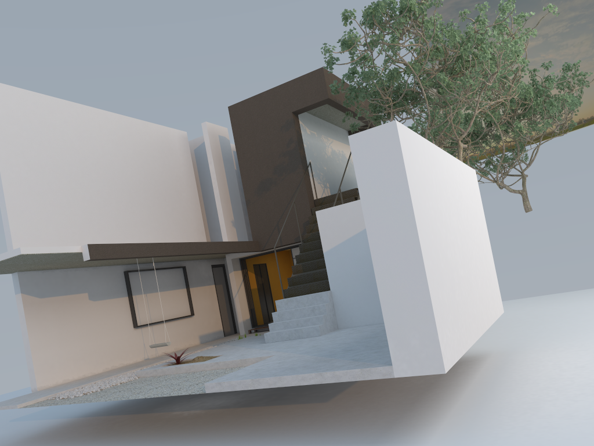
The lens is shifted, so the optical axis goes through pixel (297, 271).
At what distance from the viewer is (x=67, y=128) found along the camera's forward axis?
426 inches

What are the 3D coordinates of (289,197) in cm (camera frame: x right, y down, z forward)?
(-19, -179, 1233)

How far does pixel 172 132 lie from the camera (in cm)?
1377

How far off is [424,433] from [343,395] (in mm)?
2405

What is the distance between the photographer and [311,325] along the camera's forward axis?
9.21 meters

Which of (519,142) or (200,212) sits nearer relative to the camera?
(200,212)

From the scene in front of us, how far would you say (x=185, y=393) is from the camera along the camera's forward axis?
624cm

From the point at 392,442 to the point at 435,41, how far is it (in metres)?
7.27

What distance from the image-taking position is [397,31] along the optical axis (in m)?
8.20

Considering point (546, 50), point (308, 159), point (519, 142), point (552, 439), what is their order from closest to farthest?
point (552, 439), point (308, 159), point (519, 142), point (546, 50)

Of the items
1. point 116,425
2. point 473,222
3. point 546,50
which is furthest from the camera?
point 546,50

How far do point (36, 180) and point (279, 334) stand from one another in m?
5.61

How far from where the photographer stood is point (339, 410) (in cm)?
662

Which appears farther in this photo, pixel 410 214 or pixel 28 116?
pixel 28 116

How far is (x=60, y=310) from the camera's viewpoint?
9.92m

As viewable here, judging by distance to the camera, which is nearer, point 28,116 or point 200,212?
point 28,116

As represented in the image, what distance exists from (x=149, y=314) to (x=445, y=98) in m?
7.88

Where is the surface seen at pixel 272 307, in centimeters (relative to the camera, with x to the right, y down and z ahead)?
(-72, 105, 1501)

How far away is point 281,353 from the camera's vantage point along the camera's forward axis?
7424 mm

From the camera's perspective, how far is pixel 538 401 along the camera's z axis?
5410 mm

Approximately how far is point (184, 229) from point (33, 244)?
436 cm

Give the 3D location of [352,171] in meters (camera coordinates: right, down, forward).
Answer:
(1.61, -2.92, 14.92)

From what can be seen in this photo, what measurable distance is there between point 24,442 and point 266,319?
24.1 feet
